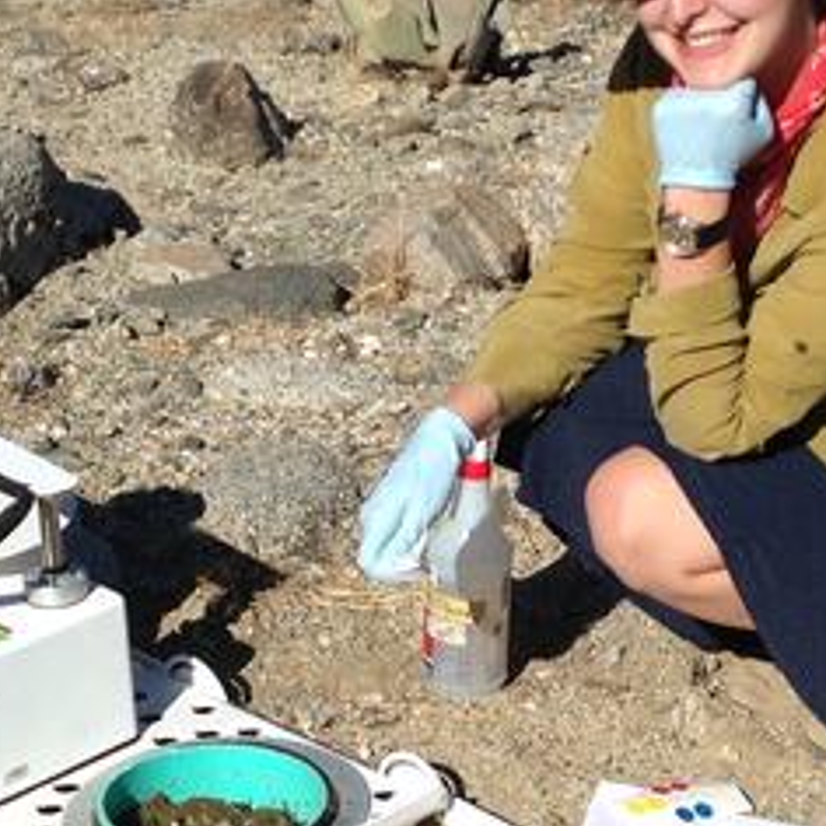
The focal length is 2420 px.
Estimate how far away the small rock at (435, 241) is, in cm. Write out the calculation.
Endpoints: (363, 261), (530, 245)
True size ≈ 33.0 cm
Apparent size = √((530 - 363)² + (261 - 245)²) = 168 px
Distance from the camera = focal length · true size / apparent size = 2420 · 33.0 / 168 = 475.4 cm
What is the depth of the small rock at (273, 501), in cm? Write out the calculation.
Endpoints: (203, 492), (361, 492)
True size ≈ 25.5 cm
Apparent size = 361 - 203 = 158 px
Distance from the camera = focal length · true size / apparent size = 2420 · 25.5 / 158 = 390.6 cm
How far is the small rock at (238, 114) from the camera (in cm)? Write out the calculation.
Endpoints: (169, 126), (291, 127)
True size ≈ 28.1 cm
Apparent size = √((291 - 169)² + (127 - 126)²) = 122 px
Distance from the camera = focal length · true size / apparent size = 2420 · 28.1 / 122 = 557.4 cm
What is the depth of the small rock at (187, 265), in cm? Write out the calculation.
Endpoints: (131, 262), (230, 262)
True size ≈ 20.4 cm
Apparent size = 230 - 131 = 99 px
Distance from the camera = focal length · true size / apparent size = 2420 · 20.4 / 99 = 498.7 cm
